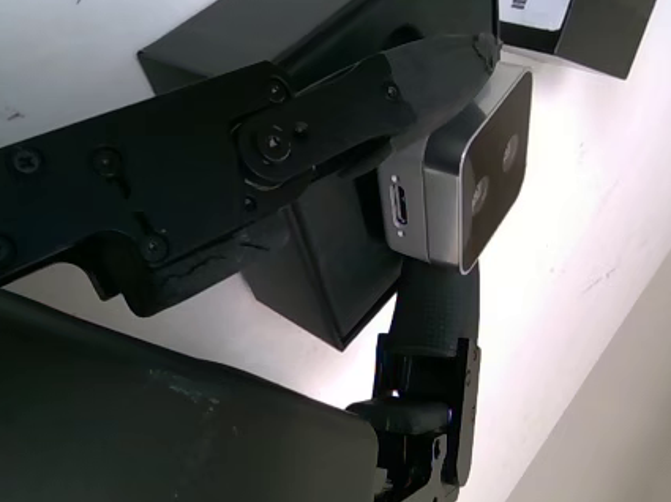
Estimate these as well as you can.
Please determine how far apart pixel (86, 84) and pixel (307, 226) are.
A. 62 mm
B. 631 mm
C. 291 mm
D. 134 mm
A
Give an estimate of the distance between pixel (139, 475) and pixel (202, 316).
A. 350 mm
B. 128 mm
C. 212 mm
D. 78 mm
B
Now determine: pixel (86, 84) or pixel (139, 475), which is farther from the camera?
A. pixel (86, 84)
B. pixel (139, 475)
A
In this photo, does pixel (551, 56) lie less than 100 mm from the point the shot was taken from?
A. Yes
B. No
B
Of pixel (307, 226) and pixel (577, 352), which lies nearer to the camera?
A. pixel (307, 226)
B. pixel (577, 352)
A
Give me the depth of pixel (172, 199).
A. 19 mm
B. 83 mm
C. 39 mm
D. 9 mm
B
